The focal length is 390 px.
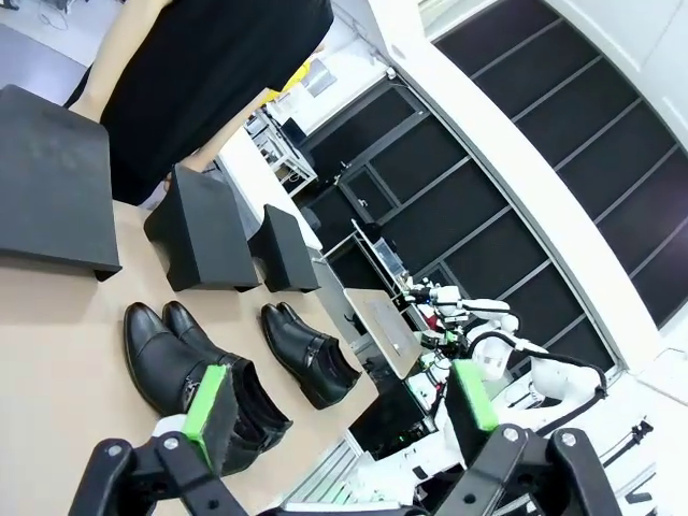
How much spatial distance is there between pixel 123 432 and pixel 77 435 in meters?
0.065

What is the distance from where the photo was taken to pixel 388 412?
201.8 centimetres

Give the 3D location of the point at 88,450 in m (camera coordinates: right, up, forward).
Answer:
(-0.274, -0.201, 0.322)

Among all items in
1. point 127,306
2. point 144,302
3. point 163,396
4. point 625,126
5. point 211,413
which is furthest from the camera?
point 625,126

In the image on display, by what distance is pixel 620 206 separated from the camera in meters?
3.753

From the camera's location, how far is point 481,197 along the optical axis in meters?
4.573

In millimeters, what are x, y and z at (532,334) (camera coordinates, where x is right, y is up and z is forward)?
(2203, -826, 4129)

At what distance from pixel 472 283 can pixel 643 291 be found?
2.125m

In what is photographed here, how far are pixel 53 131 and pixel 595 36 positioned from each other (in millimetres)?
6018

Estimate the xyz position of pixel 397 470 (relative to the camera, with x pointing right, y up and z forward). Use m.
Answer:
(0.145, -0.557, 0.946)

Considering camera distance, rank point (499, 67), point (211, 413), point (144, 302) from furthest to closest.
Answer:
1. point (499, 67)
2. point (144, 302)
3. point (211, 413)

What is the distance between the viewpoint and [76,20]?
7.465ft

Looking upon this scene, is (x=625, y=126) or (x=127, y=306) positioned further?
(x=625, y=126)

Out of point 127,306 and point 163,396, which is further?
point 127,306

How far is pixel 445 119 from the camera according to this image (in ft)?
15.595

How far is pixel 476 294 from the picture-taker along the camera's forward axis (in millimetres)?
4448

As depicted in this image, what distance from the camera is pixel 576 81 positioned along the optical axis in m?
4.107

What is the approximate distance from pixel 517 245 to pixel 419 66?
2.781m

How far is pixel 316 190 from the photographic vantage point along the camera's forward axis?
5389 mm

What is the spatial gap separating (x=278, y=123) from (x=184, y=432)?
4801mm

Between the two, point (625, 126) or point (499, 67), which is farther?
point (499, 67)

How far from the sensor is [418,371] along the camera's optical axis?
7.457 feet

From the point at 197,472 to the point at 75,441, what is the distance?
0.362m
